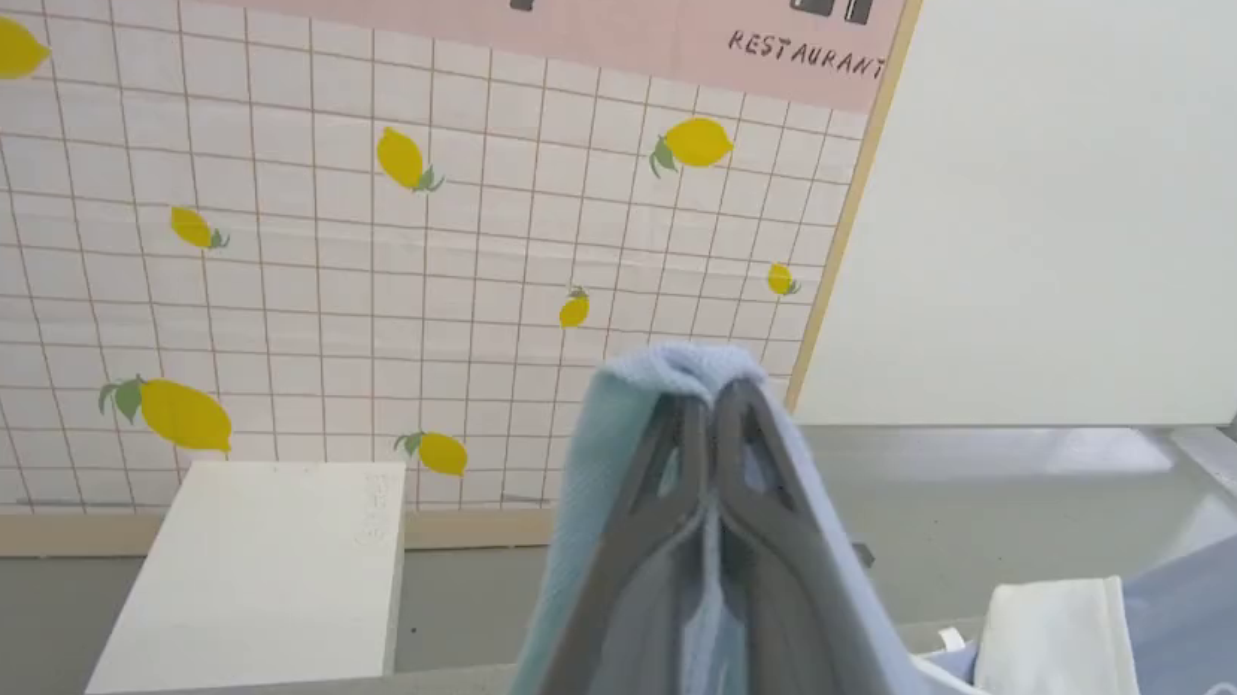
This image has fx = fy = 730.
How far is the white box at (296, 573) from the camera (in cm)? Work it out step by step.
True span ≈ 23.4 cm
Opposite edges: (139, 573), (402, 573)
Span in the image = 402 − 139 = 263 px
Depth = focal length × true span ÷ span in the image = 730 × 23.4 ÷ 263 = 65.0 cm
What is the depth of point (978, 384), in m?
1.29
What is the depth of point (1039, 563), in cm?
115.6
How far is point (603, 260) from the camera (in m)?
0.78
